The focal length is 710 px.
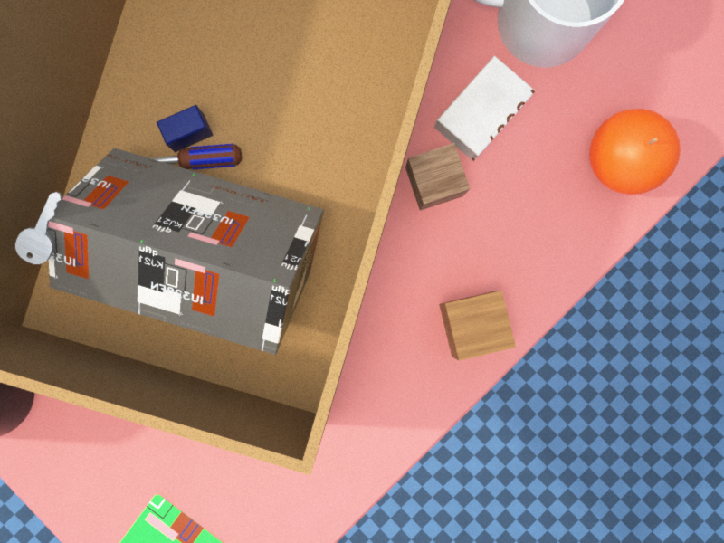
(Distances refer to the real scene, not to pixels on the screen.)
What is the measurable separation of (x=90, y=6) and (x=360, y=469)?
0.405m

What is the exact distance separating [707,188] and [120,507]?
107.9cm

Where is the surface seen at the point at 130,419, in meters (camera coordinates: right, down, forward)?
(-0.128, 0.082, 0.391)

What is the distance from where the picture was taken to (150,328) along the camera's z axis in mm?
561

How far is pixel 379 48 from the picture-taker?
572mm

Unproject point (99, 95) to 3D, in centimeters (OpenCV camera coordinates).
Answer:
(-21.2, -14.2, 57.0)

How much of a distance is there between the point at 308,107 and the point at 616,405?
869mm

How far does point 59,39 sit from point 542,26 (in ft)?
1.115

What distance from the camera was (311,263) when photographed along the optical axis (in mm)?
553

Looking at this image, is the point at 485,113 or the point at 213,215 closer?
the point at 213,215

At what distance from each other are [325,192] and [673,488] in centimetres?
94.2

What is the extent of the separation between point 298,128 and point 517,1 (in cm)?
19.1

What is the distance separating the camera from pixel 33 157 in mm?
504

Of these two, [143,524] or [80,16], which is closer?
[80,16]

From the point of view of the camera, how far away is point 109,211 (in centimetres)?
46.9

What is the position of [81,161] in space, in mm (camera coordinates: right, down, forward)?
(-225, -88, 568)

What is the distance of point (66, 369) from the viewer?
445mm

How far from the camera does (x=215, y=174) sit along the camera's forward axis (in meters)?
0.567

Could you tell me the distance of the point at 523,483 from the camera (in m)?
1.194

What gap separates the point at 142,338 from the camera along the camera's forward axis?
560 mm
